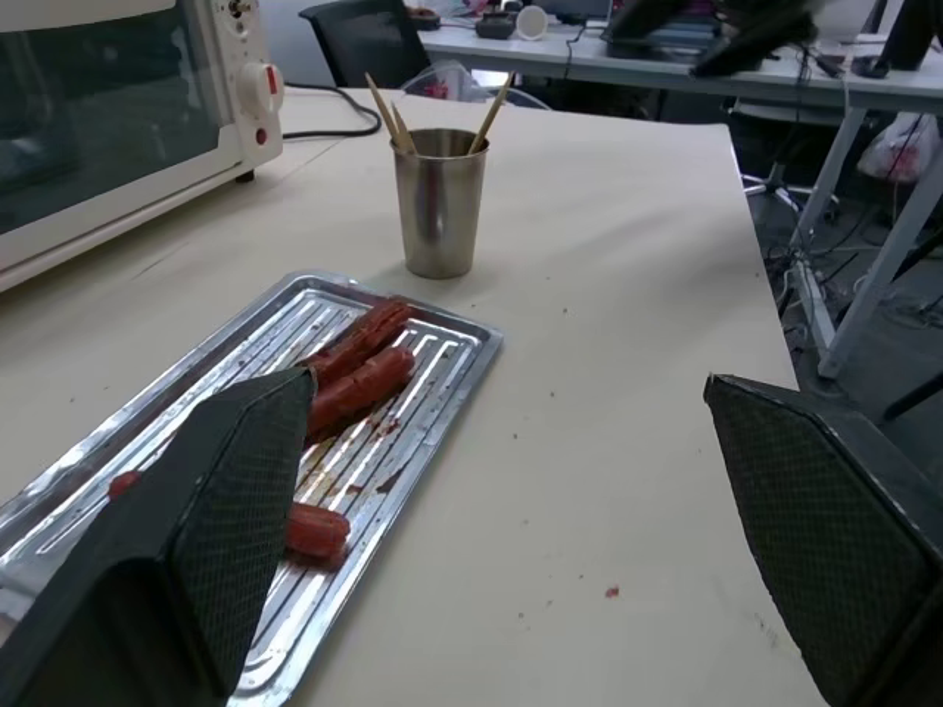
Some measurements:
Would you say the tray at (361, 472) or the thin pale wooden skewer at (479, 140) is farther from the camera?
the thin pale wooden skewer
The metal cup at (439, 180) — how long is it? A rough figure will do.
approx. 97 mm
Could you tell me the width of the metal cup at (439, 180)? A rough figure will do.
approx. 51 mm
